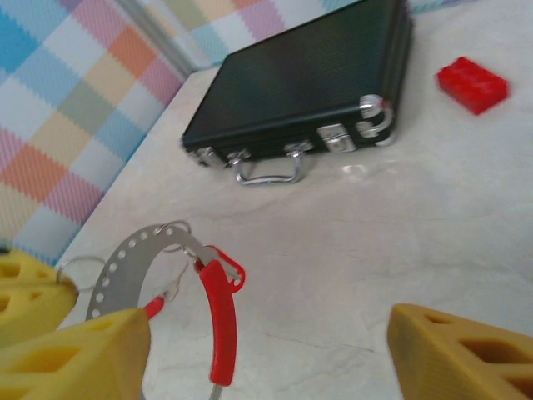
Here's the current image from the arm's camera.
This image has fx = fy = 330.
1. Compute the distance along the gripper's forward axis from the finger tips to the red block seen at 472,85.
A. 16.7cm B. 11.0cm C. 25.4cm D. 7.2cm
C
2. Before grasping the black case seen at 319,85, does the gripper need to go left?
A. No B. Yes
A
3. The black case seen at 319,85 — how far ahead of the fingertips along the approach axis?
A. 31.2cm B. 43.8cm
A
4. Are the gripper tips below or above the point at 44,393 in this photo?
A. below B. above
B
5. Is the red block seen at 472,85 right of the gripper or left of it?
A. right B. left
A
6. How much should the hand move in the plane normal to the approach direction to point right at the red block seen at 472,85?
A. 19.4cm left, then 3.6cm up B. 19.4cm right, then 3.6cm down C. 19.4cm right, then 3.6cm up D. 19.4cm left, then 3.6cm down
C
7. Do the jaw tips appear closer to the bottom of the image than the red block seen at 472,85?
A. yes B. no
A
